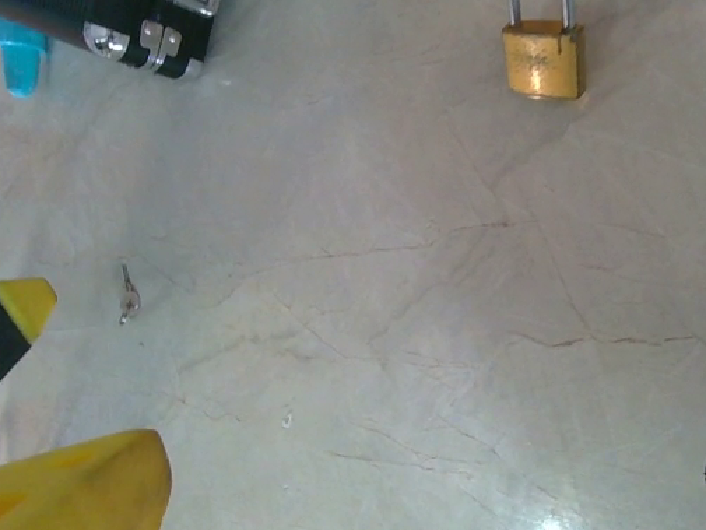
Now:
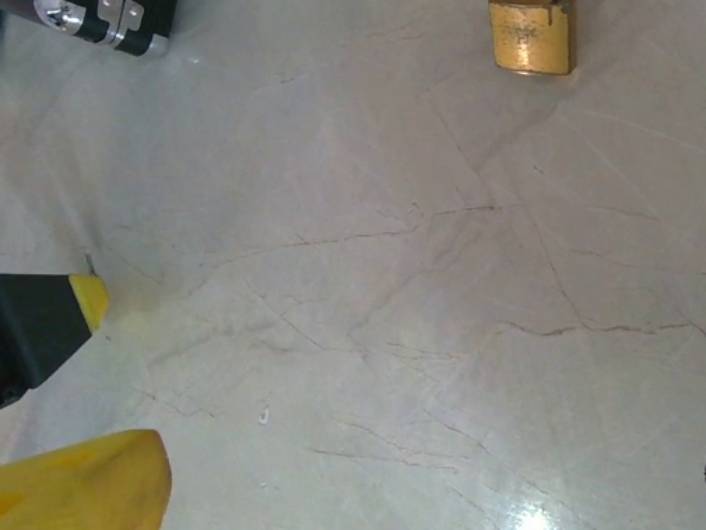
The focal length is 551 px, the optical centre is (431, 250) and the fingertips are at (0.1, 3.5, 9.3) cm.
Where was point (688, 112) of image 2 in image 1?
[691, 135]
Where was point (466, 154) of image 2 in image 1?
[481, 173]
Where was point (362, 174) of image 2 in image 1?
[383, 191]
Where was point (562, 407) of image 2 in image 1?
[571, 415]
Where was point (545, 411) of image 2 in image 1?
[555, 419]
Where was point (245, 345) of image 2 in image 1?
[271, 353]
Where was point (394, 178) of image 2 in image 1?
[413, 195]
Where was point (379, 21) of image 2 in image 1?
[400, 47]
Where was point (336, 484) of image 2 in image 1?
[355, 487]
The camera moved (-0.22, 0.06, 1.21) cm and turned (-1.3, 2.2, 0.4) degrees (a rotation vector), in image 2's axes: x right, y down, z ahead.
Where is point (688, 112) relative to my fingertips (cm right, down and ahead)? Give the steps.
Match in image 1: (691, 135)
Lens distortion: small
Without the rotation = (691, 135) rotated by (1.3, -2.2, -0.4) degrees = (666, 122)
Shift in x = 666 - 688 = -22 px
Pixels from centre = 666 - 431 = 235 px
Depth = (focal length * move right - pixels from centre * move ahead) / shift = (551 * (-0.22) - 235 * 1.21) / (-22) = (-121.22 - 284.35) / (-22) = -405.57 / (-22) = 18.4 cm
Right of the camera = (x - centre x) * depth / focal length = (688 - 431) * 18.4 / 551 = 8.6 cm
Down from the camera = (y - centre y) * depth / focal length = (112 - 250) * 18.4 / 551 = -4.6 cm
Offset = (right, down, depth) - fingertips = (8.6, -4.6, 18.4) - (0.1, 3.5, 9.3) = (8.5, -8.1, 9.1) cm
If I closed now, would that point be between the fingertips? no
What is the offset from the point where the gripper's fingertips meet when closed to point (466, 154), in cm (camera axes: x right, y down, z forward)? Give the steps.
Match in image 1: (481, 173)
Lens distortion: small
Without the rotation = (481, 173) rotated by (1.3, -2.2, -0.4) degrees = (459, 160)
Shift in x = 459 - 466 = -7 px, too small to triangulate
Estimated depth: about 22.2 cm
Right of the camera = (x - centre x) * depth / focal length = (466 - 431) * 22.2 / 551 = 1.4 cm
Down from the camera = (y - centre y) * depth / focal length = (154 - 250) * 22.2 / 551 = -3.9 cm
Offset = (right, down, depth) - fingertips = (1.4, -3.9, 22.2) - (0.1, 3.5, 9.3) = (1.3, -7.4, 12.9) cm
If I closed now, would that point be between the fingertips? no
